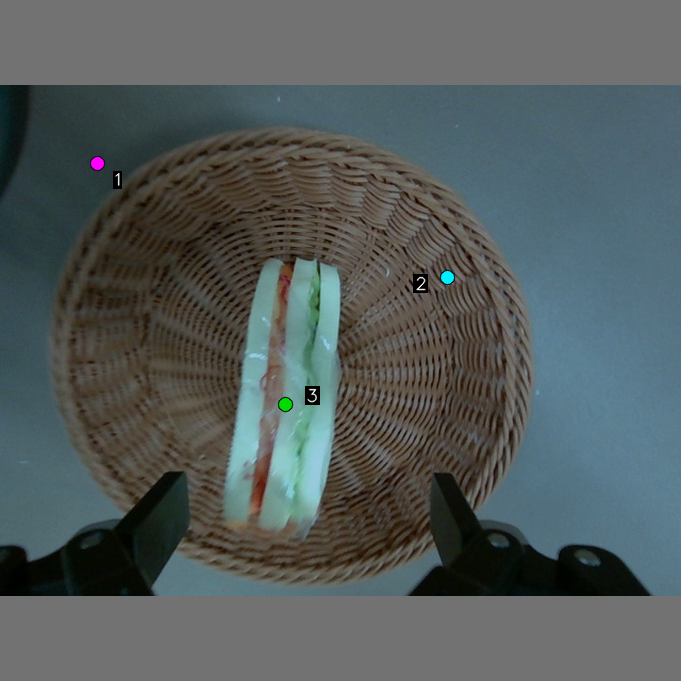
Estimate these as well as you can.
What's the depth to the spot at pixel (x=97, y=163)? It's 27 centimetres away.
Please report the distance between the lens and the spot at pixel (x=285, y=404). That's 24 centimetres.
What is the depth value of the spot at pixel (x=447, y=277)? Looks like 25 centimetres.
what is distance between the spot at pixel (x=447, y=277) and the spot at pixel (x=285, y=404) My estimate is 12 centimetres.
